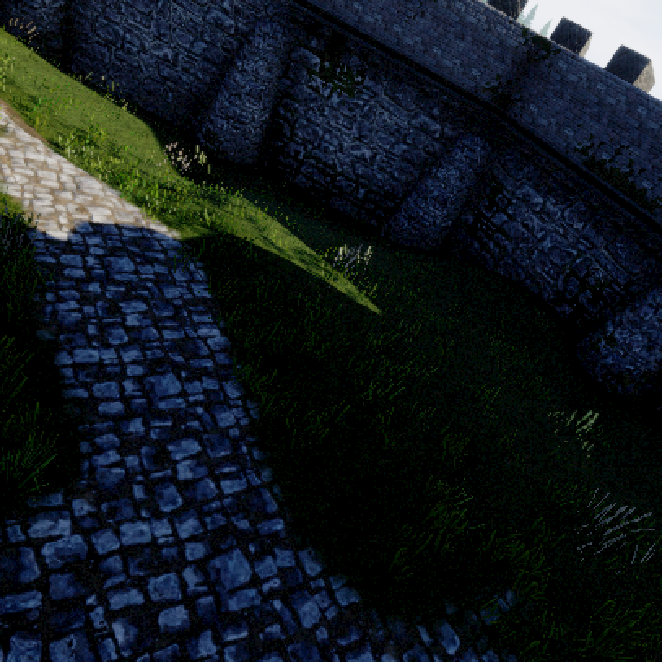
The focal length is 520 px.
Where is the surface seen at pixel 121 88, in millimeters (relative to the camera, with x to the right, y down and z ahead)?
(-8345, -9744, 20112)

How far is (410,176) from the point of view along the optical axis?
63.6 ft

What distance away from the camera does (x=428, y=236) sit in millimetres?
18731

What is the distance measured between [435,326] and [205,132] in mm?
11781

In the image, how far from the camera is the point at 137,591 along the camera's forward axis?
19.2ft

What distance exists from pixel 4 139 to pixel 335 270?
760 cm

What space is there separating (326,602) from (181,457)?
2537 millimetres

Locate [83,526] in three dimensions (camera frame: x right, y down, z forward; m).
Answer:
(-2.63, 2.03, 6.05)

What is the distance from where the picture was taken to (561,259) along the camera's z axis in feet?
53.0

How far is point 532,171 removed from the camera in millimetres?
16625

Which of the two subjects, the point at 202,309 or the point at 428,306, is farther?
the point at 428,306

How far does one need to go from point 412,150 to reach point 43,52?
562 inches

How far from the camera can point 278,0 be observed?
17.0 meters

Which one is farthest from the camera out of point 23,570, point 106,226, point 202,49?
point 202,49

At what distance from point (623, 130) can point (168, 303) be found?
1315 centimetres

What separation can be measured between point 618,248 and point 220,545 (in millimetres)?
13674

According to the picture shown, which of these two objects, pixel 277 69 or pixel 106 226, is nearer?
pixel 106 226

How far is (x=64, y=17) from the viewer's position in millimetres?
18601

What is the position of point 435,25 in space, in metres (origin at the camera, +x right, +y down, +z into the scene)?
(3.44, -10.14, 15.88)

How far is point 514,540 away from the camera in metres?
8.68

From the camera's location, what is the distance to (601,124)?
1428cm

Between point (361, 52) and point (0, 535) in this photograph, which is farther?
point (361, 52)

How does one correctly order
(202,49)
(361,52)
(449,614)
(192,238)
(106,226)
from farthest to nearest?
(202,49), (361,52), (192,238), (106,226), (449,614)
